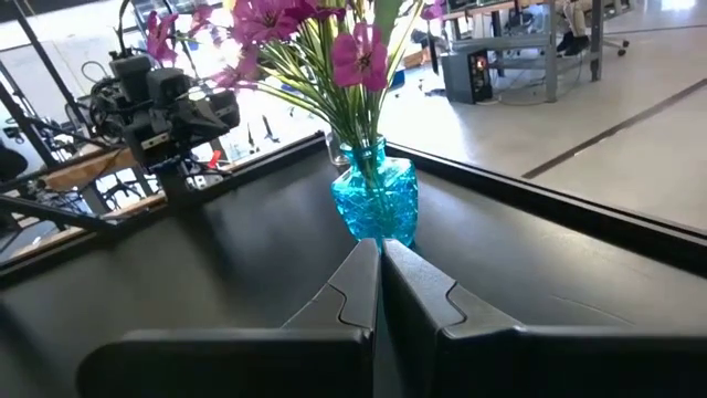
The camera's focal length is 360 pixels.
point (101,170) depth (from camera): 1522 mm
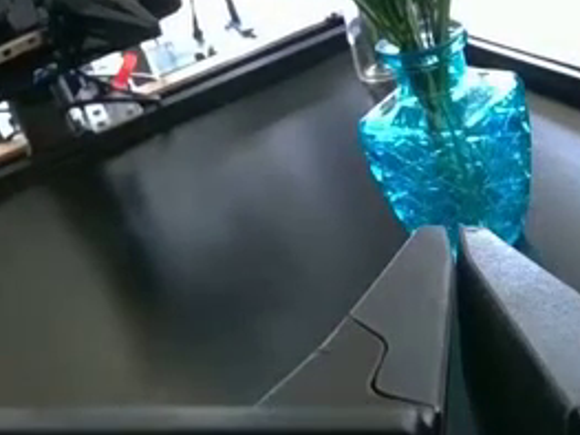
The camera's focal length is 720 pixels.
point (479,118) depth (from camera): 340 mm
